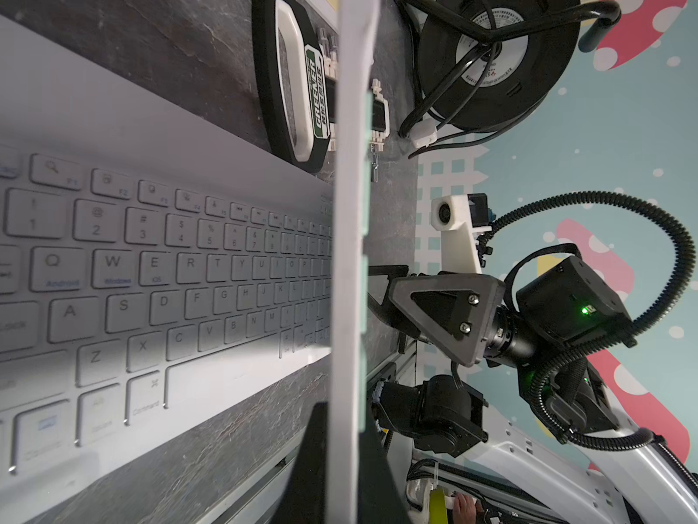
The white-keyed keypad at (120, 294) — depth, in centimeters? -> Around 12.3cm.
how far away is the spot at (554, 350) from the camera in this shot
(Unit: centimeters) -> Depth: 28.5cm.
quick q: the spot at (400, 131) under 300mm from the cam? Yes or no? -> no
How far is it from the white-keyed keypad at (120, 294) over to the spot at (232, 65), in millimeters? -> Estimated: 157mm.
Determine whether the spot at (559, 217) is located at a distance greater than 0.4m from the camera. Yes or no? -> yes
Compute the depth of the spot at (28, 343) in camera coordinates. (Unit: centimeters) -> Roughly 9.7cm.
